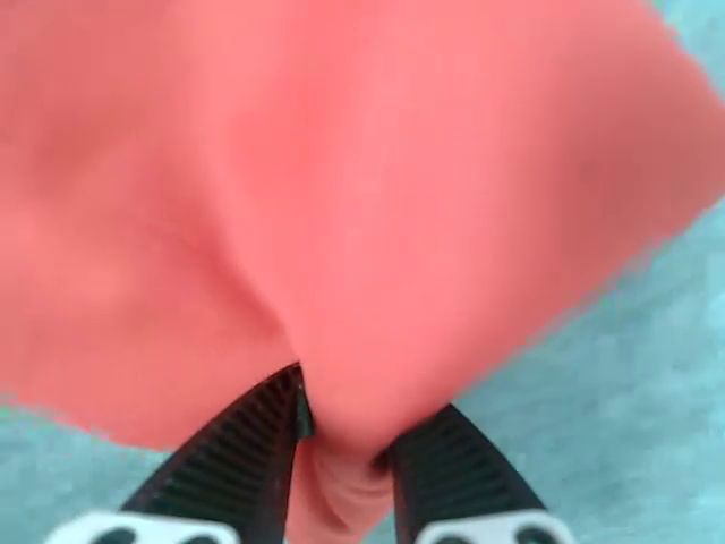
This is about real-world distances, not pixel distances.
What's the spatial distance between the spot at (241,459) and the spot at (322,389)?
3.1 cm
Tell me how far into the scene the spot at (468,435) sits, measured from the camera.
9.8 cm
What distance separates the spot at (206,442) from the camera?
9.2 cm
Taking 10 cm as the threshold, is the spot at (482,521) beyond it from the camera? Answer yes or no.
No
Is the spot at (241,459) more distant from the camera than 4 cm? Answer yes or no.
Yes
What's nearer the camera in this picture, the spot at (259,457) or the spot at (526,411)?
The spot at (259,457)
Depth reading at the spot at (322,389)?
11.9 cm
